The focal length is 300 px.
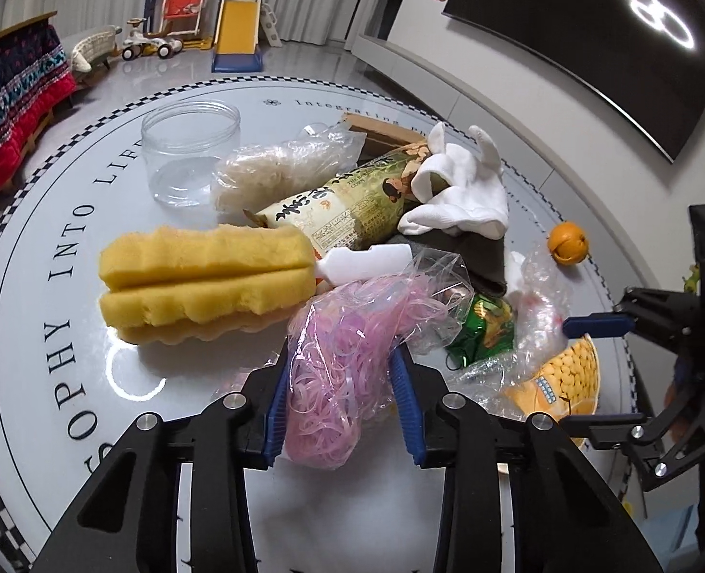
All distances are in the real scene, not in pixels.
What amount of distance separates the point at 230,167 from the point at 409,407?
176 mm

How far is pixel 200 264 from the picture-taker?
0.11 metres

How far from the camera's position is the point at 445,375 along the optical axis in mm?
184

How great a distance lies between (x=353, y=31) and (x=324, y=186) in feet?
12.52

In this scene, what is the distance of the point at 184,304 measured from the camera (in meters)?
0.11

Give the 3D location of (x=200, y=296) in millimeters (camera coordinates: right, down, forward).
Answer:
(-62, 4, 111)

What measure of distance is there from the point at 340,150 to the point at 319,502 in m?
0.22

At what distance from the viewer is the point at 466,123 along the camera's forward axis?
1.26 meters

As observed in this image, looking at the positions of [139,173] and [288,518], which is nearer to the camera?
[288,518]

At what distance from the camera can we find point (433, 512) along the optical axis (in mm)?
128

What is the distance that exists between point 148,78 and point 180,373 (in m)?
2.17

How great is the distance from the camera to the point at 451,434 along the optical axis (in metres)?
0.07

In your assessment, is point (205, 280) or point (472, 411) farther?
point (205, 280)

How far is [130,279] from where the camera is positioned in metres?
0.10

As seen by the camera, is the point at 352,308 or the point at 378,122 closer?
the point at 352,308

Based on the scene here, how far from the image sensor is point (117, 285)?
10.1 centimetres

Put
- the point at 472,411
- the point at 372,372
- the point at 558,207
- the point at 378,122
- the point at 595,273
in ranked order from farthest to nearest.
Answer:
the point at 558,207
the point at 595,273
the point at 378,122
the point at 372,372
the point at 472,411

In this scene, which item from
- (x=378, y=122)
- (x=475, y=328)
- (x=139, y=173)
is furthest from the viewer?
(x=378, y=122)

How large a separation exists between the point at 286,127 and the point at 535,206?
0.40 m

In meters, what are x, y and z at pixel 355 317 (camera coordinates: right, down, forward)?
(0.001, 0.011, 0.109)

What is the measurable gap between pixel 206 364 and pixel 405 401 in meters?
0.11

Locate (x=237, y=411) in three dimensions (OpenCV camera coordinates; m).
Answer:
(-0.030, 0.033, 0.069)

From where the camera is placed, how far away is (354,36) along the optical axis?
2.60 meters
